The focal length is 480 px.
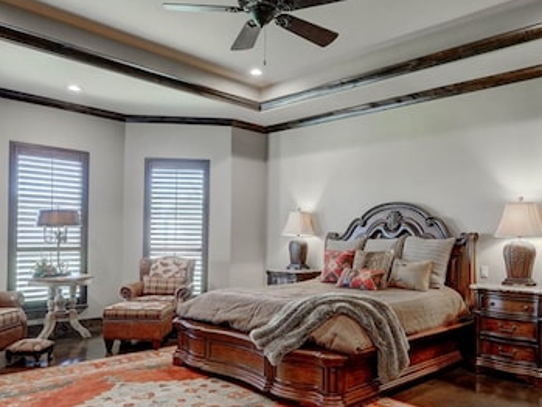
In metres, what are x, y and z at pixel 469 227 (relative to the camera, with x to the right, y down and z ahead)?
(2.11, 0.25, 4.86)

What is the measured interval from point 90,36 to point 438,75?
3.40m

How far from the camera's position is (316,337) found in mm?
3334

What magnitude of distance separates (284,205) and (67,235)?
9.46ft

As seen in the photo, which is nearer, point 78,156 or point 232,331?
point 232,331

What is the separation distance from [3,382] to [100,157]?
336 cm

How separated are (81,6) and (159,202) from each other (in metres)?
3.06

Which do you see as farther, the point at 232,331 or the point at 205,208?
the point at 205,208

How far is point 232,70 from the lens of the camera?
19.3 feet

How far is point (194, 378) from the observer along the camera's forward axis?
13.9ft

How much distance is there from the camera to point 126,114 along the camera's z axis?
695cm

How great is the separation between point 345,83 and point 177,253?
10.9 feet

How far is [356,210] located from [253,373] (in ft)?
9.28

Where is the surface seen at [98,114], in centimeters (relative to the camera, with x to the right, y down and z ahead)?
(-225, -117, 677)

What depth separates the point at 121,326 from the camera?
5.31 metres

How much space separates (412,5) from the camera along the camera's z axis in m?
3.94

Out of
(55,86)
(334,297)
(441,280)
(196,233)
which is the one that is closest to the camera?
(334,297)

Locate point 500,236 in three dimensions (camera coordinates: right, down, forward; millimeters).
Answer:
(2135, 308, 4217)

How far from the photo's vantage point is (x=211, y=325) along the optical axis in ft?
14.2

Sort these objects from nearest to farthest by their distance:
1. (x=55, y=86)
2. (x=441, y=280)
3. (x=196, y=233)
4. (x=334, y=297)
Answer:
(x=334, y=297) → (x=441, y=280) → (x=55, y=86) → (x=196, y=233)

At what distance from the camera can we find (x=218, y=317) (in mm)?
4204

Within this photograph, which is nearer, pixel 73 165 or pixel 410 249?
pixel 410 249

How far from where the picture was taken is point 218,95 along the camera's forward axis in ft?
19.5
